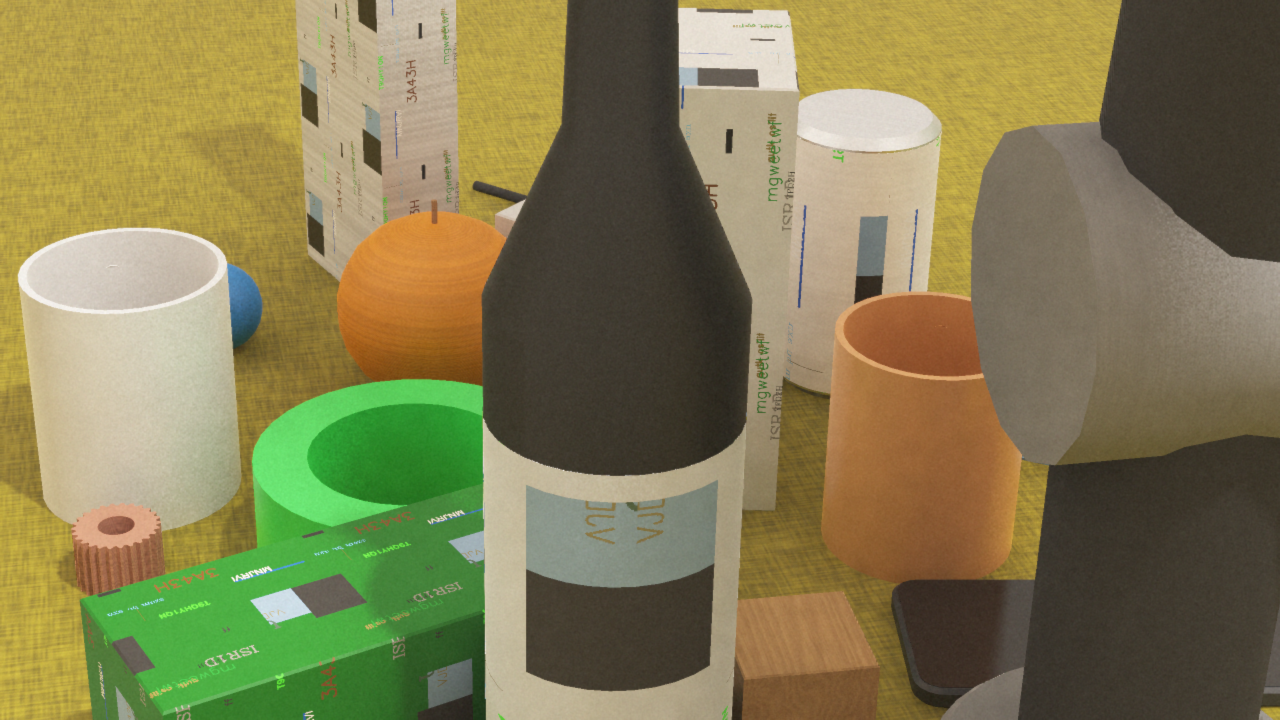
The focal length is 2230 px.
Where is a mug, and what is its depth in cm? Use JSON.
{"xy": [132, 373], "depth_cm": 82.8}
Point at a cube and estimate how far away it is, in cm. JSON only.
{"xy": [802, 660], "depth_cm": 71.6}
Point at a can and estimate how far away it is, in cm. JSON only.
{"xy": [855, 216], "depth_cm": 92.4}
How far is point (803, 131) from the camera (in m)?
0.924
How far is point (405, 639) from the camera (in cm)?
68.7
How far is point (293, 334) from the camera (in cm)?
101.4
